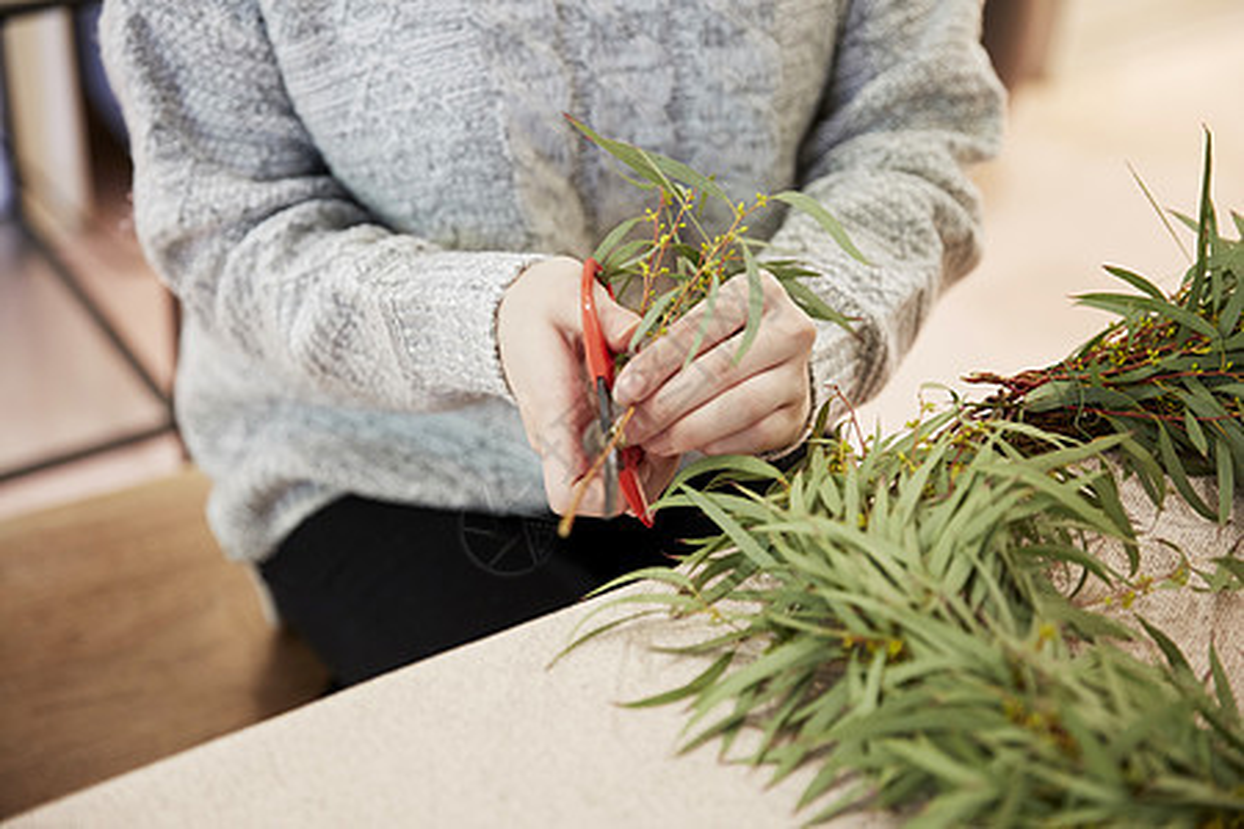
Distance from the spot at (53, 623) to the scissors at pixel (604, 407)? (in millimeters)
605

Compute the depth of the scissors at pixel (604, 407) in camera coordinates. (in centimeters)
98.2

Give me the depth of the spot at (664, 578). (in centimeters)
93.6

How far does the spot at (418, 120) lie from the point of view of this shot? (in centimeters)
116.0

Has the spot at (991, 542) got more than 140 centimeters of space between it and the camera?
No.

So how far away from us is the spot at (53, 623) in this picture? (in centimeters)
141.1

